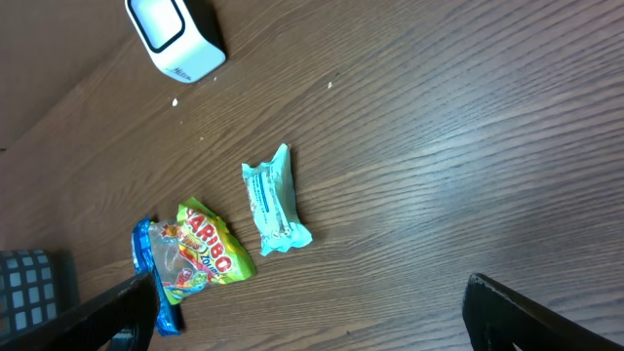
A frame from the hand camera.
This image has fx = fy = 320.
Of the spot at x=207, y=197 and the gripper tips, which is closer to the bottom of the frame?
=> The gripper tips are nearer the bottom of the frame than the spot at x=207, y=197.
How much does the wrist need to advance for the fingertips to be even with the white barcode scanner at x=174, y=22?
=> Around 0.377 metres forward.
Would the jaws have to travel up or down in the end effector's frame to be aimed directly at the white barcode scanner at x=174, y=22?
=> Shift up.
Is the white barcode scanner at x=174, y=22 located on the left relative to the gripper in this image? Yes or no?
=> yes
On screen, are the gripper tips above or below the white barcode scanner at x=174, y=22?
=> The gripper tips appear below the white barcode scanner at x=174, y=22 in the photo.
